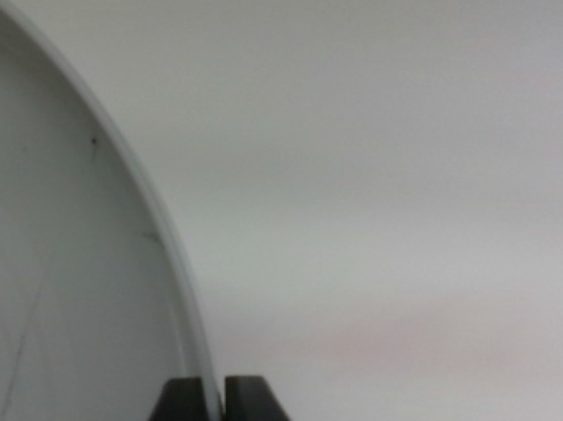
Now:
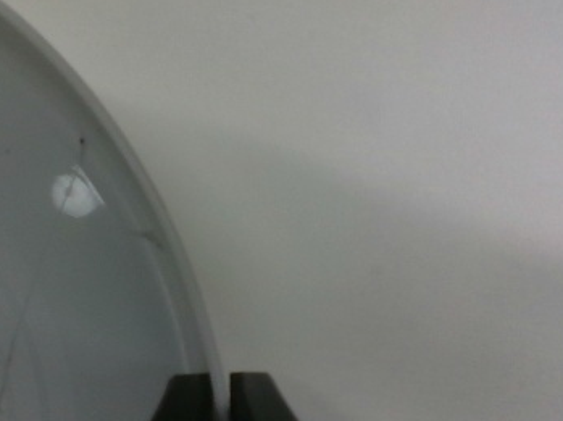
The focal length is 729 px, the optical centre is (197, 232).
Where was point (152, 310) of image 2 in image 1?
moved
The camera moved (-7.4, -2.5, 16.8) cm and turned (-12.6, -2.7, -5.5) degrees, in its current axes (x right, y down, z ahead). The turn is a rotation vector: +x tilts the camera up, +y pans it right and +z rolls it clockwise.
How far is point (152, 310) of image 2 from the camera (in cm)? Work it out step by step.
In image 1: it moved, so can't triangulate
Depth by eye ~ 13.1 cm
